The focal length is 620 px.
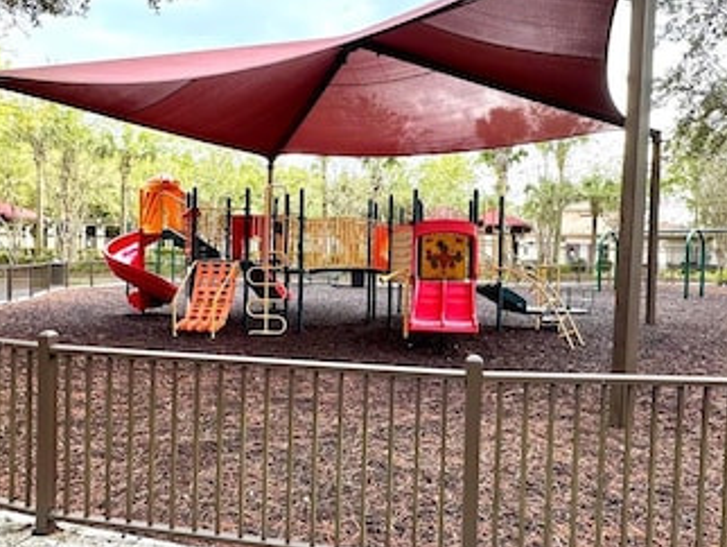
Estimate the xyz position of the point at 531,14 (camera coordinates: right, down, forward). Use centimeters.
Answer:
(157, -240, 577)

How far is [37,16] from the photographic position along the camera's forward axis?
28.1 ft

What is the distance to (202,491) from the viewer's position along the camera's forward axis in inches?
148

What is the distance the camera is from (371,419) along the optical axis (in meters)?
5.19

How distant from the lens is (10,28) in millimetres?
17031

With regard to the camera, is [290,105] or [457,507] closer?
[457,507]

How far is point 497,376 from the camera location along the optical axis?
9.12 ft

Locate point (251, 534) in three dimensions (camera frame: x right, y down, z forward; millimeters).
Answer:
(-537, 1256, 3010)

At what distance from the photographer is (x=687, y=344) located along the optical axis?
8888mm

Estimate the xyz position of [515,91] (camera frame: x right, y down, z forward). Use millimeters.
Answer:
(2157, -2568, 8776)

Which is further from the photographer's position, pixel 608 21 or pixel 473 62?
pixel 473 62

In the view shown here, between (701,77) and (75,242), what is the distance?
102 ft

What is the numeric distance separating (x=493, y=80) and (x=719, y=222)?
40937mm

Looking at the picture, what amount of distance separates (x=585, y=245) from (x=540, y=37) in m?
55.2

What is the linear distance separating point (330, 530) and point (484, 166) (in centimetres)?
3377

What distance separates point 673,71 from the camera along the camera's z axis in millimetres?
16312

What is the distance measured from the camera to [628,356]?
439 cm

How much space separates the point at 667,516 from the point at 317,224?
910cm

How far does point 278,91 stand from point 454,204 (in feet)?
88.5

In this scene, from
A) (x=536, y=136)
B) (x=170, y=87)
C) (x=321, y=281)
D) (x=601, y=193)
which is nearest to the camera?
(x=170, y=87)

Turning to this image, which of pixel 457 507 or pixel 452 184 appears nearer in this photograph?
pixel 457 507

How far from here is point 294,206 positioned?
39.4 metres

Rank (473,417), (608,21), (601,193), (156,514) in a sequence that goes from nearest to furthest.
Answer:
(473,417) < (156,514) < (608,21) < (601,193)
